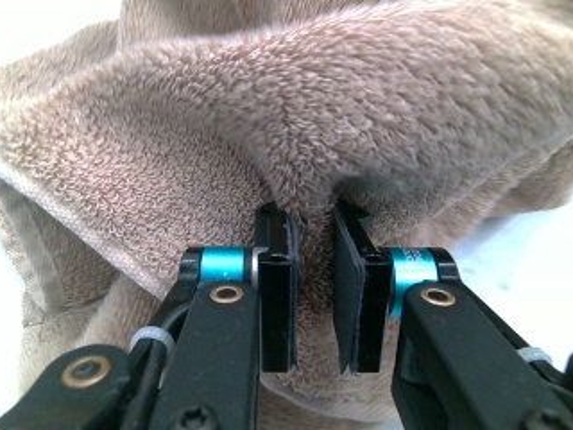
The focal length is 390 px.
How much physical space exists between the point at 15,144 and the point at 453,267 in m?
0.115

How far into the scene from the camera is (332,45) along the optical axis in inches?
3.77

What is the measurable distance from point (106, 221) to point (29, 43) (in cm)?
20.7

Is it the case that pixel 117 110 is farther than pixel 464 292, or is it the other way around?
pixel 117 110

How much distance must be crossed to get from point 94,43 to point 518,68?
0.170 meters

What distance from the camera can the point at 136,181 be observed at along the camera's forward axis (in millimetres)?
109

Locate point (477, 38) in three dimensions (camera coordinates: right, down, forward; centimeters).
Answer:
(4.5, -4.2, 9.3)

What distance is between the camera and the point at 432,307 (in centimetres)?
6.9

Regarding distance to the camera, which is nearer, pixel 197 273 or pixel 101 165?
pixel 197 273

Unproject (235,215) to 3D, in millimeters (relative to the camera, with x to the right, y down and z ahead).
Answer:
(-15, 0, 112)

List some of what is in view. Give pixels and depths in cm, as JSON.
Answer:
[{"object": "towel", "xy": [391, 108], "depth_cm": 9.4}]

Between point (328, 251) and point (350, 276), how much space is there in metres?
0.021

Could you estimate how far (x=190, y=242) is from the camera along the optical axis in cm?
10.9

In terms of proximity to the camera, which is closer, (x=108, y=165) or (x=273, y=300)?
(x=273, y=300)

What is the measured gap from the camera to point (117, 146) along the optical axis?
11.0 cm

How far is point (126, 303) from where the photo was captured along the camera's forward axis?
0.111 meters

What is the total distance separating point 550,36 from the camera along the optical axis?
0.307ft

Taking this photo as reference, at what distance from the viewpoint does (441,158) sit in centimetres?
9.6
